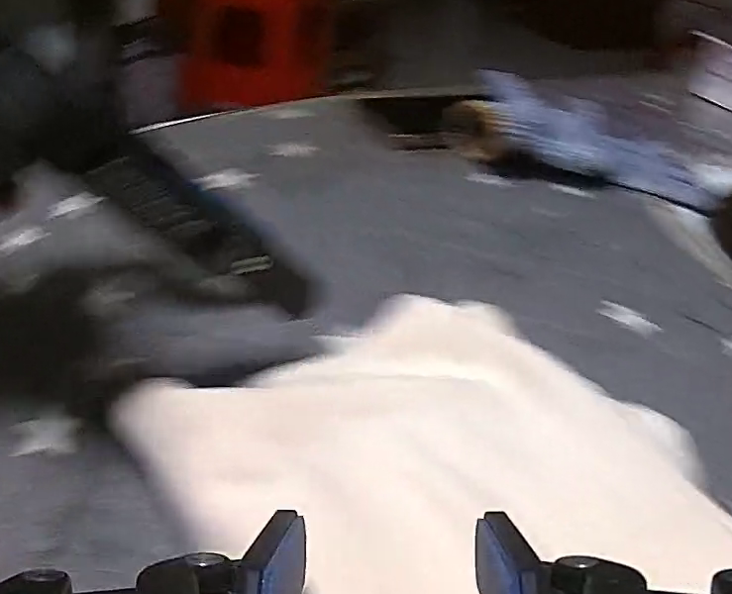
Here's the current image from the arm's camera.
Query: Could you estimate how far the surface at <563, 181> is from the camera? (in centimetres)
Result: It's 47.7 cm away.
Query: Could you estimate how far the cream garment seen at <438, 456> is from the camera? (in centimetres)
Result: It's 24.2 cm away.
Query: Could you estimate how far the surface at <464, 49> is from the camera? (in centimetres)
Result: It's 323.9 cm away.
Query: Could you estimate how far the surface at <688, 144> is from the camera? (in centimetres)
Result: It's 61.0 cm away.
Query: Could you estimate how far the surface at <450, 444> is from the camera? (in centimetres)
Result: It's 24.9 cm away.
Query: Could you estimate how far the surface at <528, 419> is from the camera? (in centimetres)
Result: It's 26.1 cm away.
Query: what's the gap in depth from the surface at <278, 575> to the surface at <373, 59>
(in centimetres)
Result: 247.3 cm.
Query: From the surface at <688, 144>, how far is the cream garment seen at <438, 456>? (in centimetres)
Result: Roughly 49.4 cm in a straight line.
